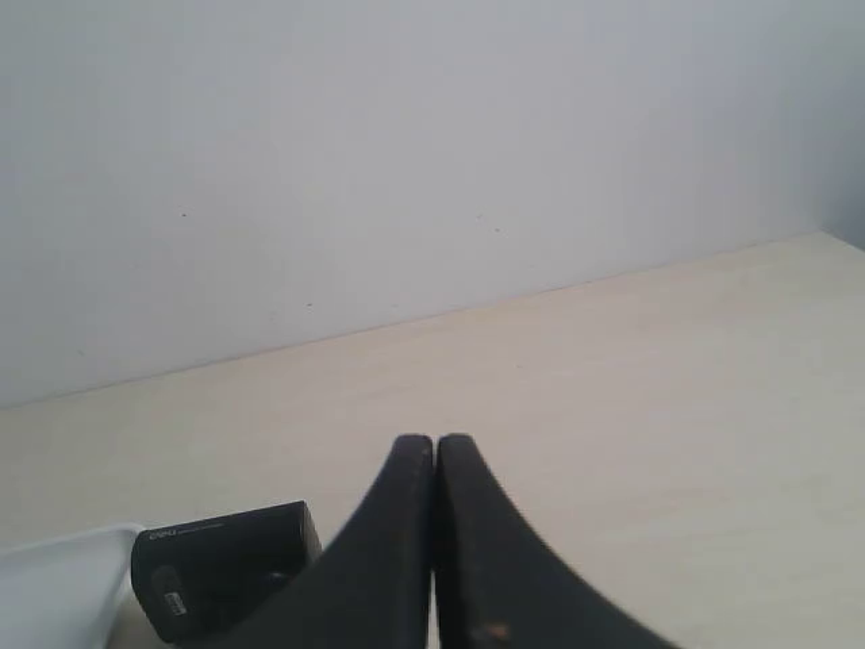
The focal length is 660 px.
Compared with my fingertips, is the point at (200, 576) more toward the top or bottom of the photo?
The point at (200, 576) is nearer the bottom of the photo than the fingertips.
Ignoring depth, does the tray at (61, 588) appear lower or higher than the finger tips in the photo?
In the photo, the tray at (61, 588) appears lower than the finger tips.
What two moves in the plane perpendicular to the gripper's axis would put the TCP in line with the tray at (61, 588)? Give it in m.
In the tool frame, pointing the fingers straight at the tray at (61, 588) calls for a shift of 0.243 metres to the left and 0.262 metres down.
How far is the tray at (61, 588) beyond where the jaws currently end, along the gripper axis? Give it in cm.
25.1 centimetres ahead.
